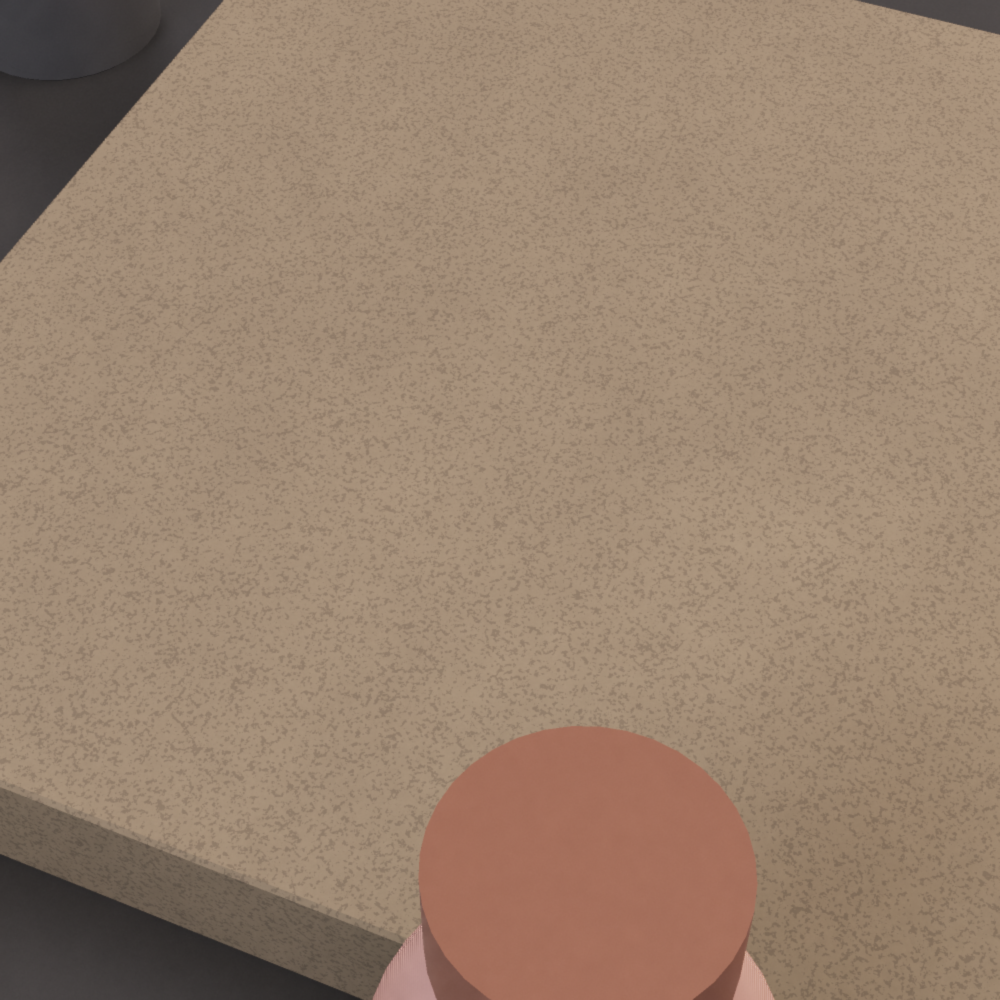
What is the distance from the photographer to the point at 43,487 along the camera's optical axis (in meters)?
0.332

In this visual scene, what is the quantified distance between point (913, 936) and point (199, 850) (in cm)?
10.7

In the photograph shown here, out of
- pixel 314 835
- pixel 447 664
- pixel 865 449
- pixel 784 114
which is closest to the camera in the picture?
pixel 314 835

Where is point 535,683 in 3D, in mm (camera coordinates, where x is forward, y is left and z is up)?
(306, -6, -30)

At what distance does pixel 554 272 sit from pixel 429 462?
5.4 cm

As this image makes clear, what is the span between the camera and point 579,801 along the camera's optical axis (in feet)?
0.565

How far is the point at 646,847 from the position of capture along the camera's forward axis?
0.169 metres

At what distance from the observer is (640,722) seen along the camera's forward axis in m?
0.301

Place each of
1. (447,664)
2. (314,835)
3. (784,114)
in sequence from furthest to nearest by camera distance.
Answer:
(784,114) > (447,664) > (314,835)

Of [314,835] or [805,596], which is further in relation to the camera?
[805,596]

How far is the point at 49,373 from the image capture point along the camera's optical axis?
1.148 feet

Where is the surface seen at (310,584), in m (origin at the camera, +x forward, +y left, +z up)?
(0.318, 0.032, -0.014)

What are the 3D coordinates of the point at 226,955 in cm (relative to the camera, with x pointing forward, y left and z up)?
(30.4, 4.4, -7.3)

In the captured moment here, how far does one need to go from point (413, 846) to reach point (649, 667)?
0.163ft

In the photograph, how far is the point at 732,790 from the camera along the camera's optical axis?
293mm

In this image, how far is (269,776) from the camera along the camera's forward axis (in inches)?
11.60

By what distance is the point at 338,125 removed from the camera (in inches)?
15.55

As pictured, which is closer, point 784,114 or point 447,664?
point 447,664

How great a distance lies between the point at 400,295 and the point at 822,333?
0.080 m

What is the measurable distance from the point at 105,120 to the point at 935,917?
268mm

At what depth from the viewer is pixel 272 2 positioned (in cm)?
42.2

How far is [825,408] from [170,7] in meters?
0.213

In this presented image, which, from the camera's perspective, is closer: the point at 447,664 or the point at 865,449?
the point at 447,664
